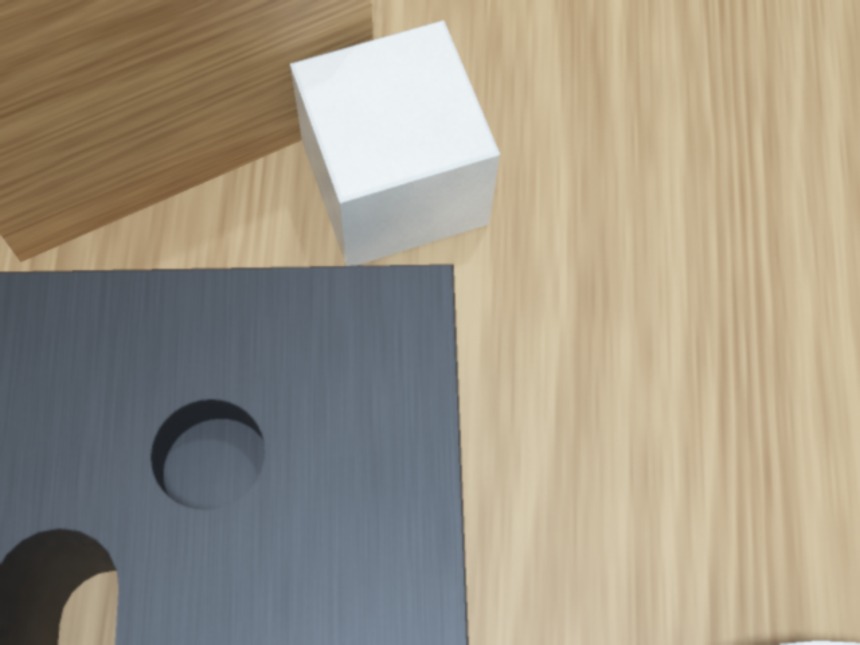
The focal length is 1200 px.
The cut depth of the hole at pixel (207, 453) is 13mm.
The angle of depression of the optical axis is 69°.
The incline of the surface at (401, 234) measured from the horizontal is 90°.
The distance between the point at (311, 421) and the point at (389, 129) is 68mm.
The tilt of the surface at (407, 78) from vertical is 90°.
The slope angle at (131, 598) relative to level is 0°.
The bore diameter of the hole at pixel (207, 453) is 20mm.
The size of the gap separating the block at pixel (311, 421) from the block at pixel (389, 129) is 18mm.
